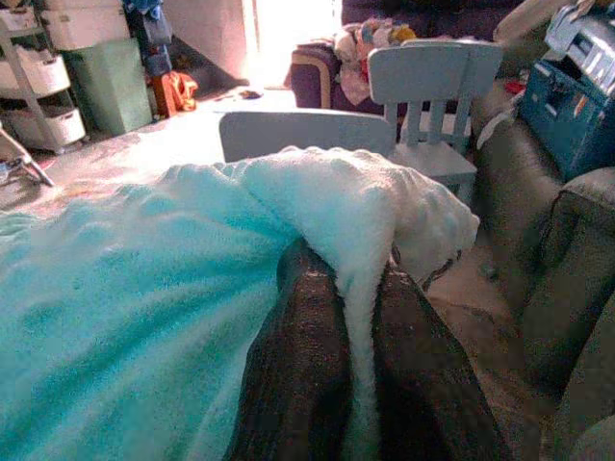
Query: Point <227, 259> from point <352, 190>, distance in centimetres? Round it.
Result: about 4 cm
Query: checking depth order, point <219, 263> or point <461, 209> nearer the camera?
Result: point <219, 263>
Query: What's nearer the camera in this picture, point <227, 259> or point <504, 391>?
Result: point <227, 259>
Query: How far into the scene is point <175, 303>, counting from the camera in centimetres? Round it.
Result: about 9 cm
